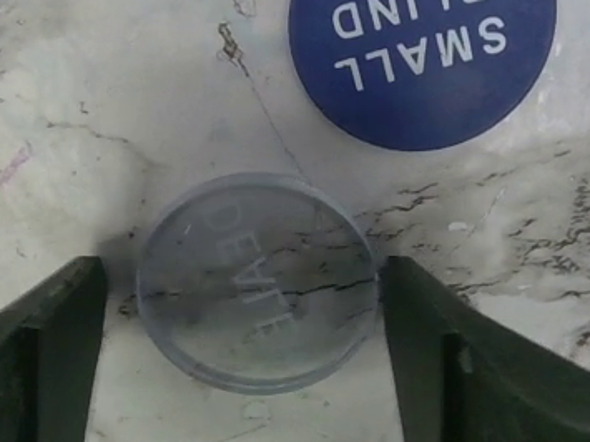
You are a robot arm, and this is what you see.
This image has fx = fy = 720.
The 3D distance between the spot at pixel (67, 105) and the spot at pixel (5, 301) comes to 48 mm.
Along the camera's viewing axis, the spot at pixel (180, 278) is 153 mm out.
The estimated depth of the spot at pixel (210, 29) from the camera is 132 mm.
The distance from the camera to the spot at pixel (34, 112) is 138 mm.
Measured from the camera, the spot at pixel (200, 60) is 134 mm away.
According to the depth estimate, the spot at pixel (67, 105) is 138 mm from the camera.
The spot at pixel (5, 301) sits 156 mm from the camera.
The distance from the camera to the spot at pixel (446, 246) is 151 mm.
